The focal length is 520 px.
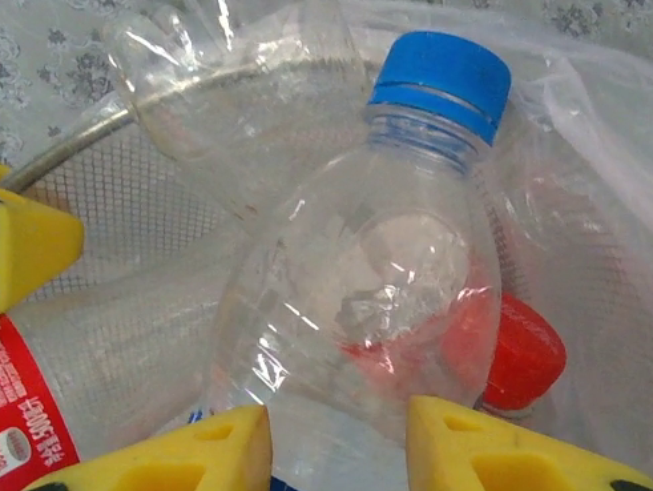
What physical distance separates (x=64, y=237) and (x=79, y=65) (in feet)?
1.144

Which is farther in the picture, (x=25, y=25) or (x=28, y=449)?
(x=25, y=25)

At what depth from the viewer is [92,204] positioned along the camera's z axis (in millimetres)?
215

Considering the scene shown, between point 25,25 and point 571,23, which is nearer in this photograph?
point 25,25

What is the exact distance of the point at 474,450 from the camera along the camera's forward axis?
2.82 inches

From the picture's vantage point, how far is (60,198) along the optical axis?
207 mm

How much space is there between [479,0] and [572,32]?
0.119 metres

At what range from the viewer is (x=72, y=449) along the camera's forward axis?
14.9cm

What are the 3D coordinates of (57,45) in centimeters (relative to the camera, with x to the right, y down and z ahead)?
(-23.0, -17.1, 43.9)

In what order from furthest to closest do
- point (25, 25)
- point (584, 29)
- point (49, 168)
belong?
point (584, 29) → point (25, 25) → point (49, 168)

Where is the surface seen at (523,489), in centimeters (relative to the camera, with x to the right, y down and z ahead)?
(2.8, 3.4, 7.3)

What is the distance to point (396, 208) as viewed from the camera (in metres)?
0.118

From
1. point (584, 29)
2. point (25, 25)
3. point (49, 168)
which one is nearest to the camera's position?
point (49, 168)

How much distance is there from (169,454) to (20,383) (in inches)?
3.75

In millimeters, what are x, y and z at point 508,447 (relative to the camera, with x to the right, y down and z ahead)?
(25, 28, 72)

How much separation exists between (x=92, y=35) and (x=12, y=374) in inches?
15.53

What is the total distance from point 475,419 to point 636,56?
467mm

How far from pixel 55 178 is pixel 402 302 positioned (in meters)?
0.155

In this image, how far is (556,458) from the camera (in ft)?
0.226

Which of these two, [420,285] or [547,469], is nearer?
[547,469]

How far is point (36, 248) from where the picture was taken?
0.165 meters

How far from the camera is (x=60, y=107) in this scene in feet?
1.538

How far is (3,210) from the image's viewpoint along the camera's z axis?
151 mm
